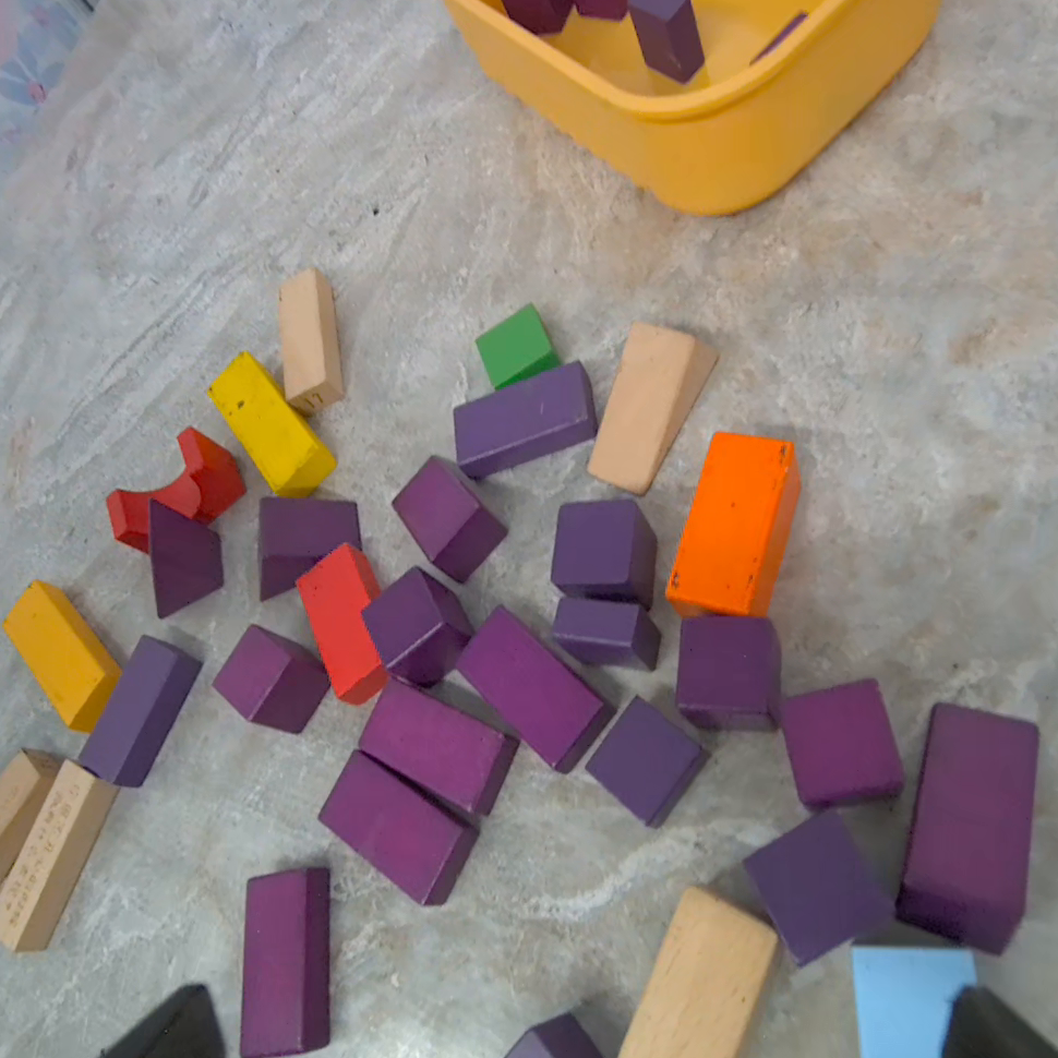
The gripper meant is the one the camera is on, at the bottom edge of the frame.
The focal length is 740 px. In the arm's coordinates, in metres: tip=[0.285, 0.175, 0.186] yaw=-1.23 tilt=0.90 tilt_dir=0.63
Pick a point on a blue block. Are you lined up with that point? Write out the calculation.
Blue block: at (902, 1012)
Spot straight below the gripper: (765, 972)
Gap right in the image ≈ 0.037 m
Gap up in the image ≈ -0.009 m
Image right, in the arm's axes = (cos(yaw), sin(yaw)) = (cos(-1.23), sin(-1.23)) = (0.334, -0.942)
Image up, in the arm's axes = (-sin(yaw), cos(yaw)) = (0.942, 0.334)
Move = gap right * image right + gap up * image up = 0.037 * (0.334, -0.942) + (-0.009) * (0.942, 0.334) = (0.004, -0.038) m
Goal = tip + move = (0.285, 0.175) + (0.004, -0.038) = (0.289, 0.137) m
Length of the move = sqrt(0.004^2 + (-0.038)^2) = 0.038 m
Lined up (within 0.02 m)? 0.038 >= 0.02, so no
